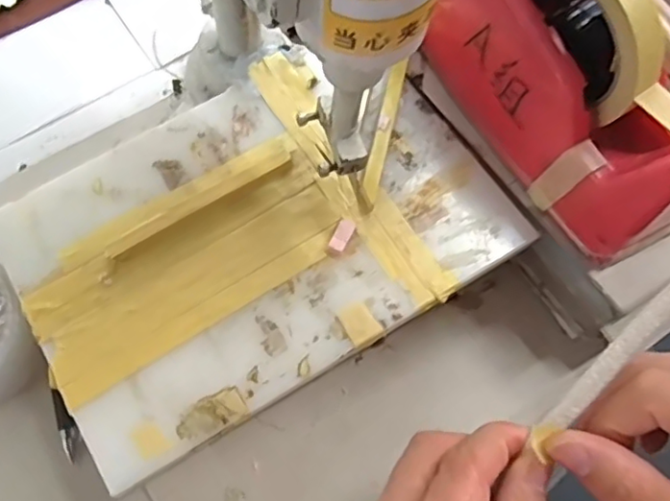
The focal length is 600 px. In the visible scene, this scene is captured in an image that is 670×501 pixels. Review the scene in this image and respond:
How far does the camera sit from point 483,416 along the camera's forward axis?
41.5cm

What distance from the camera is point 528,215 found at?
0.401 meters

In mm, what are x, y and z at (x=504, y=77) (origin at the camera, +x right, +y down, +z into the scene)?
(97, -101, 368)

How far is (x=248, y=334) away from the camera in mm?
355

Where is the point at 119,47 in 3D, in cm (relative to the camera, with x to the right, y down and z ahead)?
(-18.4, -17.3, 49.4)

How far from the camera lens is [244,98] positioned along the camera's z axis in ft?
1.351

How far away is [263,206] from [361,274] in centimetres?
7.6

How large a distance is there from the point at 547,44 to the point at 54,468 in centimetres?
39.1

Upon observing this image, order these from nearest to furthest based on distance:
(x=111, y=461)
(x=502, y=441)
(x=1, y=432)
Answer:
(x=502, y=441) < (x=111, y=461) < (x=1, y=432)

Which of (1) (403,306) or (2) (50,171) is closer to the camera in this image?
(1) (403,306)

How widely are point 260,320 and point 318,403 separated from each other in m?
0.084

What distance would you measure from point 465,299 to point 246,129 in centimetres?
19.6

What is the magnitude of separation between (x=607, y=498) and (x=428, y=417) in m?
0.176

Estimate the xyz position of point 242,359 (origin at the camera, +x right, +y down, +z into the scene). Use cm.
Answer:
(-5.6, 6.5, 34.9)

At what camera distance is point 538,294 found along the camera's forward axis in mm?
437

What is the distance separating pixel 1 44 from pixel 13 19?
2.6 cm

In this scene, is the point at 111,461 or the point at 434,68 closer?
the point at 111,461

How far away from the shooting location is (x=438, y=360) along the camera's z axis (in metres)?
0.426

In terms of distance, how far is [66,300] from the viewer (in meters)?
0.349

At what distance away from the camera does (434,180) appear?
1.319 feet

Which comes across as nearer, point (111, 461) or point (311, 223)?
point (111, 461)

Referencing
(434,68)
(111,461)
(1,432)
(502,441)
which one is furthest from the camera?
(434,68)

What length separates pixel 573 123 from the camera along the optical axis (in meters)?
0.354
